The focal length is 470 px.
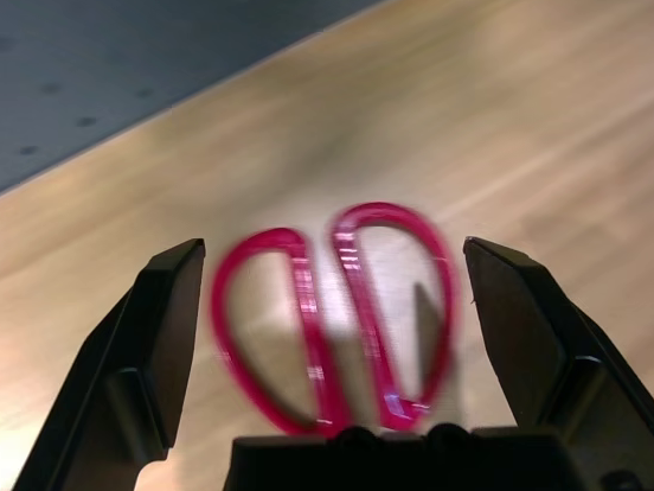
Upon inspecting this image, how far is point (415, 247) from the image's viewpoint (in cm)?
17.4

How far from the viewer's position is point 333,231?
175 millimetres

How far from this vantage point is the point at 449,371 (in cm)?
16.3

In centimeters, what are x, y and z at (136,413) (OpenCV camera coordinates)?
(-3.3, 2.9, 8.2)

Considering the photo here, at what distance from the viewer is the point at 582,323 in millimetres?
87

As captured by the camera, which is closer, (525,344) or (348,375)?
(525,344)

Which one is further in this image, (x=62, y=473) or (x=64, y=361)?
(x=64, y=361)

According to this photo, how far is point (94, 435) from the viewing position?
7.0 centimetres

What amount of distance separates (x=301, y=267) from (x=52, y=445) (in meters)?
0.11

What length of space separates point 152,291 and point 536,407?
0.08 metres

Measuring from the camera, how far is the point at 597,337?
0.275 feet

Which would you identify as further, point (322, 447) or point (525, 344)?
point (525, 344)

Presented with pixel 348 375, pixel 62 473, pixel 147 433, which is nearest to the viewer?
pixel 62 473

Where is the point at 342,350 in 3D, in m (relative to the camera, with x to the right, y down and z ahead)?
(0.006, 0.038, 0.168)

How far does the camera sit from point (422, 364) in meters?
0.17

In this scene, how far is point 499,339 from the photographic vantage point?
0.359ft

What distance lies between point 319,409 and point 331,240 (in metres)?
0.06

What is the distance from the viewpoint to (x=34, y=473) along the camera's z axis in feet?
0.20

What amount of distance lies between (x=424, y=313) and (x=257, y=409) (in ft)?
0.23

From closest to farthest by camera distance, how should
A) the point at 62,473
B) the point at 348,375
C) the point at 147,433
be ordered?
the point at 62,473, the point at 147,433, the point at 348,375

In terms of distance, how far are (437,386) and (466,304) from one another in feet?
0.10

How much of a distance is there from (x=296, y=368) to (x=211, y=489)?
5.0 centimetres

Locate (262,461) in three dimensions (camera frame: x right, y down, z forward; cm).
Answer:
(-0.9, 2.9, 6.2)
